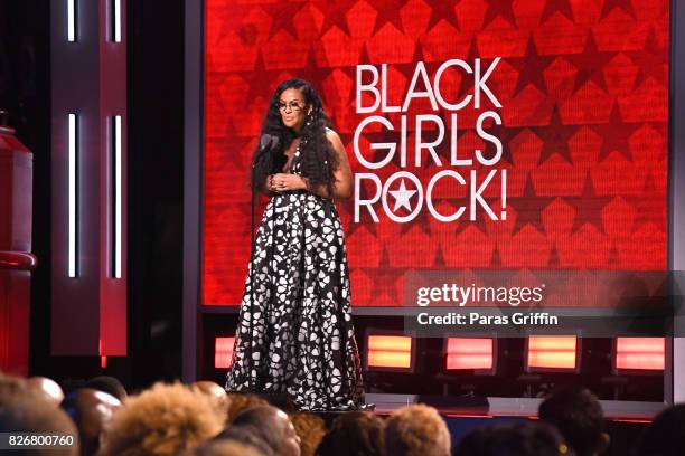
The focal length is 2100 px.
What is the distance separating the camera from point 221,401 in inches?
230

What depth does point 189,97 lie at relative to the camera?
13.1 metres

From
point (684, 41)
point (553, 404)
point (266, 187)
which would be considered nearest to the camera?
point (553, 404)

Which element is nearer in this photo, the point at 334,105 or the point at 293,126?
the point at 293,126

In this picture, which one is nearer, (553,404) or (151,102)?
(553,404)

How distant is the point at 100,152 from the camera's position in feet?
41.4

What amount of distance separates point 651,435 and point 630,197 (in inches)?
320

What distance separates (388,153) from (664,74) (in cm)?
174

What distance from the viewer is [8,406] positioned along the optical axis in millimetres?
3301

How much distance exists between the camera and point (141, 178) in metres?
12.8

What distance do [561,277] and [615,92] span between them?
108 centimetres

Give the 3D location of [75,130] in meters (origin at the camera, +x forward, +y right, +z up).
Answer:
(12.64, -1.61, 0.59)

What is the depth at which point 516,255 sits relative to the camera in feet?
39.3

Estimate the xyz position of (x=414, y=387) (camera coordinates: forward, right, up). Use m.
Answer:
(12.17, 0.42, -0.92)

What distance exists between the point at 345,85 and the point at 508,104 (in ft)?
3.59

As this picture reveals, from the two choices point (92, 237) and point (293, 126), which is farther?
point (92, 237)

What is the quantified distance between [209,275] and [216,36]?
149 centimetres

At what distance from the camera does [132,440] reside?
3.78 meters

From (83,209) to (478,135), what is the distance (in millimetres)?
2459

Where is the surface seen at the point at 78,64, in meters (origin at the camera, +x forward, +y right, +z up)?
(12.70, -1.59, 0.99)

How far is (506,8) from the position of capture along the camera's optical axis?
12031 mm

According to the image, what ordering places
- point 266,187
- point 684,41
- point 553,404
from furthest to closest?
point 684,41 → point 266,187 → point 553,404

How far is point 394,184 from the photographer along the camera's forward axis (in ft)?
40.4
